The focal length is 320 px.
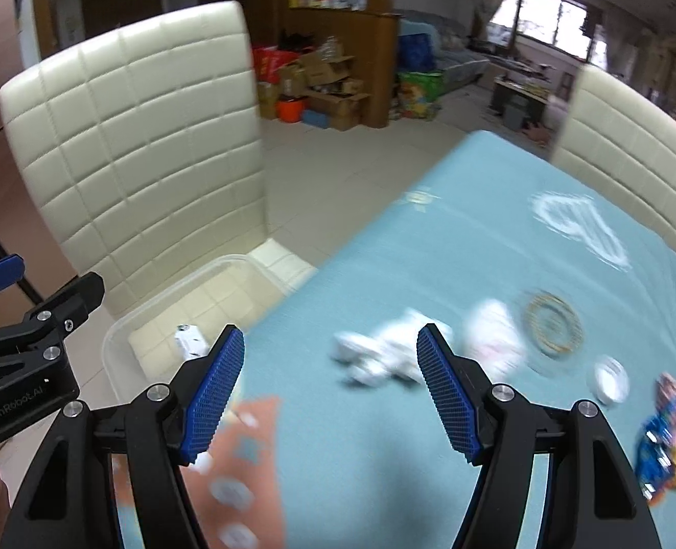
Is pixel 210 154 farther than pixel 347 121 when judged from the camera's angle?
No

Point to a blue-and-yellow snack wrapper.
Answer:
[668, 443]

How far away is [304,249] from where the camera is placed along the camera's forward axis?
130.7 cm

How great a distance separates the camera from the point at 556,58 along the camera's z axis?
336.7 centimetres

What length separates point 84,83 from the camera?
245 mm

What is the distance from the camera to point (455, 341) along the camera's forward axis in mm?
213

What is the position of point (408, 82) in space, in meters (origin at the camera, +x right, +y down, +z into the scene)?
(0.558, -1.472, 2.068)

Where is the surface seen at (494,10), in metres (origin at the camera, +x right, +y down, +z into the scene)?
(2.705, -4.358, 3.372)

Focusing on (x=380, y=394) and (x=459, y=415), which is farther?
(x=380, y=394)

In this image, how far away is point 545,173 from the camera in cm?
39.3

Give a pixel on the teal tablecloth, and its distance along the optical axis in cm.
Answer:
(433, 254), 26.7 cm

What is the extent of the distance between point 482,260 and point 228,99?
425 millimetres

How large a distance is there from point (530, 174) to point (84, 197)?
636mm

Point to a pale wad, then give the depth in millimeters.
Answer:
(494,336), 188 millimeters

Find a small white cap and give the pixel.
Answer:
[610, 379]

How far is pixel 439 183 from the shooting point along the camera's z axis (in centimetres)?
34.2

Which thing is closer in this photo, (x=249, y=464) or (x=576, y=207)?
(x=249, y=464)

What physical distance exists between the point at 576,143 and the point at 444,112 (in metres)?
2.43

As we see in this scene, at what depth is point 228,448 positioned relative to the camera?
157 millimetres

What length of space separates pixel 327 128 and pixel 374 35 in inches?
29.80

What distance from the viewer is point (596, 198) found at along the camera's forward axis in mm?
369
